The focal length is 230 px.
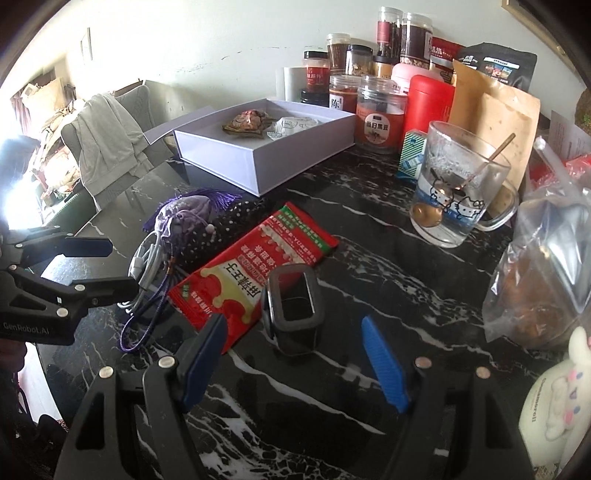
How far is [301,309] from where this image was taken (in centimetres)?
12.6

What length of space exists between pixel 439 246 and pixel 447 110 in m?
0.205

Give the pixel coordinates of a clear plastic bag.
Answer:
(543, 273)

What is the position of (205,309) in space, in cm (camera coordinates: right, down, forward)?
(-6.4, 4.0, 15.2)

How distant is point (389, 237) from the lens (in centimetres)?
21.5

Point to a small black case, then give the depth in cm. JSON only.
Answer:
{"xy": [294, 310], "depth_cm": 12.5}

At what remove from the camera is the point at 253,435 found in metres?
0.108

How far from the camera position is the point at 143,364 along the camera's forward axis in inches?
5.25

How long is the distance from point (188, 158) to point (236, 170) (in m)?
0.157

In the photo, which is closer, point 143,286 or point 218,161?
point 143,286

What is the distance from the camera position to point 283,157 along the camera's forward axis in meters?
0.255

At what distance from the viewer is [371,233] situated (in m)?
0.218

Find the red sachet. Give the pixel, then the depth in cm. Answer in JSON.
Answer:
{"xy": [255, 266], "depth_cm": 17.1}

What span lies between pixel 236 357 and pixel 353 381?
0.267 feet

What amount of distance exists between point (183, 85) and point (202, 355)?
1055 millimetres

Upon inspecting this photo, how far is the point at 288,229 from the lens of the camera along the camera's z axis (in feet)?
0.626

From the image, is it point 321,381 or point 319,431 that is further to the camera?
point 321,381

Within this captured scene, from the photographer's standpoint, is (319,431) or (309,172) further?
(309,172)

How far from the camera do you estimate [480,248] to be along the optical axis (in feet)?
0.663

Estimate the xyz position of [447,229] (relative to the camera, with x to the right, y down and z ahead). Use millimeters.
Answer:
(149, -25, 184)

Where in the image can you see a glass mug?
(458,192)
